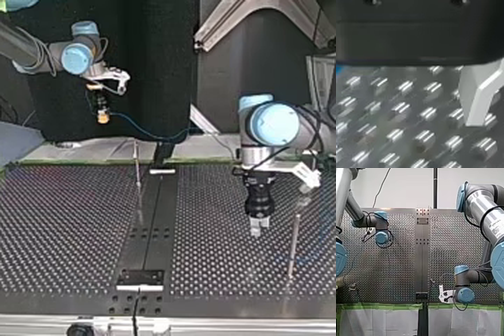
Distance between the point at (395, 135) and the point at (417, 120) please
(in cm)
1.3 centimeters

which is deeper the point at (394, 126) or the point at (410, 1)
the point at (394, 126)

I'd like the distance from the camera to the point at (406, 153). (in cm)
19.2 centimeters

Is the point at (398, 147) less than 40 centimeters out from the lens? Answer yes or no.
yes

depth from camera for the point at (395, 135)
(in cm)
19.8 centimeters

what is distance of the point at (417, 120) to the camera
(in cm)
20.3 centimeters

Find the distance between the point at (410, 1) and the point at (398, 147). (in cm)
12.4 centimeters

